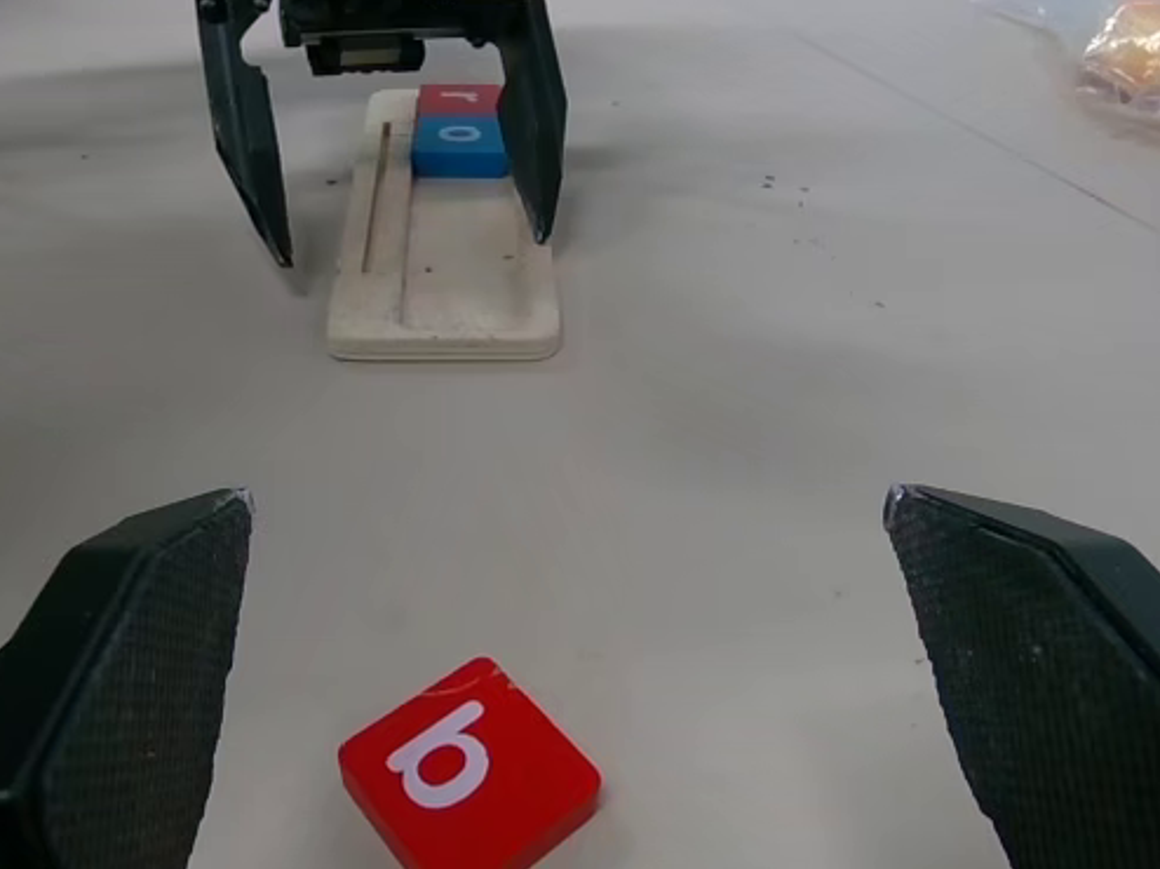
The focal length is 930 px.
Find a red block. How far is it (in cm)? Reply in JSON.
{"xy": [463, 776], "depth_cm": 14.3}
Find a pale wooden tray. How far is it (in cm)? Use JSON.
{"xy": [442, 275], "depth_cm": 25.8}
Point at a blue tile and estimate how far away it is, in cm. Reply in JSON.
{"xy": [454, 146], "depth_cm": 30.7}
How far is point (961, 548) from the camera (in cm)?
8.6
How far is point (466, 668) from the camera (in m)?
0.157
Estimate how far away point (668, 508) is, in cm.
19.3
